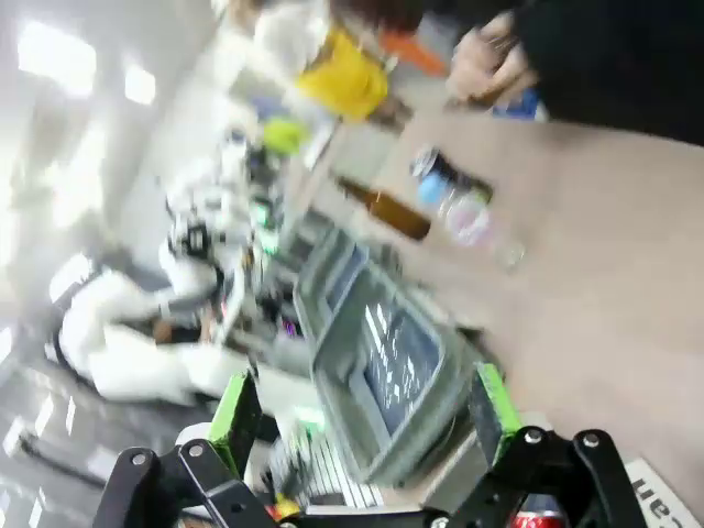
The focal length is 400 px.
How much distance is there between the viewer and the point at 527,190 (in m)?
0.534

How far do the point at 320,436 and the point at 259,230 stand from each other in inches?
66.79

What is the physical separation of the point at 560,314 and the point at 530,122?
13.81 inches

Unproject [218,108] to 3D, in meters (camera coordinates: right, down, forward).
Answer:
(-1.991, -2.425, 5.346)

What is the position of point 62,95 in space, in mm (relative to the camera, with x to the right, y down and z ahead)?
(-2028, -1234, 2056)

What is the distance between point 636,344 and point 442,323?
22.6cm

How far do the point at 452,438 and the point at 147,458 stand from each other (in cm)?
42.1

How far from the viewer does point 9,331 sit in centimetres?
244.9

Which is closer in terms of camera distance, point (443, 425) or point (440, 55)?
point (443, 425)

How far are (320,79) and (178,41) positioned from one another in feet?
9.003

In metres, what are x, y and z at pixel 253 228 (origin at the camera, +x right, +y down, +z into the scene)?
(-0.636, -0.280, 2.494)

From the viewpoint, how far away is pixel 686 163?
310 millimetres

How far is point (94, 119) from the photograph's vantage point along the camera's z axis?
2744 millimetres

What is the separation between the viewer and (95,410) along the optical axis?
2586 mm

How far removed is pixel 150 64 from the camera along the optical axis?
3304mm

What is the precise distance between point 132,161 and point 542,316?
4871 millimetres

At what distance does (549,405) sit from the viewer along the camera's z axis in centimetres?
36.7

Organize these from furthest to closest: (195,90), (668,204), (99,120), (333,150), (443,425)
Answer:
(195,90) > (99,120) > (333,150) > (443,425) > (668,204)

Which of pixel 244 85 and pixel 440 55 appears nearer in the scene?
pixel 440 55

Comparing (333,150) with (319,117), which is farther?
(319,117)

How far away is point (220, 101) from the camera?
17.497 ft

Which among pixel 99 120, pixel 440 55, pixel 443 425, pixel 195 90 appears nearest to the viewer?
pixel 443 425

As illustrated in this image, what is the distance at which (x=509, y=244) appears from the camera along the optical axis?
493 millimetres
